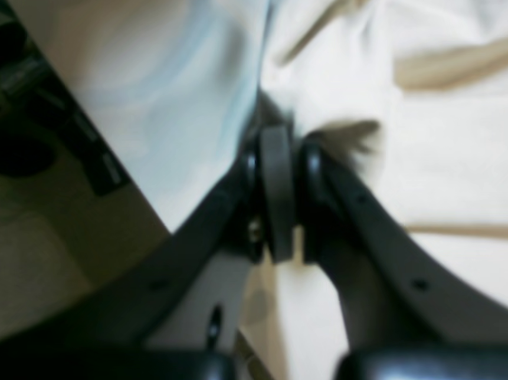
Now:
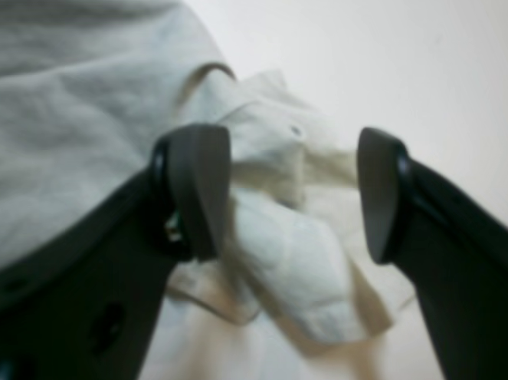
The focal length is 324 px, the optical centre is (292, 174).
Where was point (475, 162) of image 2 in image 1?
out of view
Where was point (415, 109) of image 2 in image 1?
out of view
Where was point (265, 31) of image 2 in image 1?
out of view
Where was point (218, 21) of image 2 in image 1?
out of view
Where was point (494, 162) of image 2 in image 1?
out of view
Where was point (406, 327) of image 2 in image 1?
out of view
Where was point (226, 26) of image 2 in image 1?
out of view
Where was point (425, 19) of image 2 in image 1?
out of view
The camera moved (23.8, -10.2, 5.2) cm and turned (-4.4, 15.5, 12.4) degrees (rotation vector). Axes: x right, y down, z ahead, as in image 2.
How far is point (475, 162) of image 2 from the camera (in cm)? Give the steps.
Match in image 1: out of view, so can't triangulate
Depth by eye ≈ 21.5 cm
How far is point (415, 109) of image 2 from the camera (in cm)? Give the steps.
Match in image 1: out of view, so can't triangulate
Depth by eye ≈ 20.5 cm
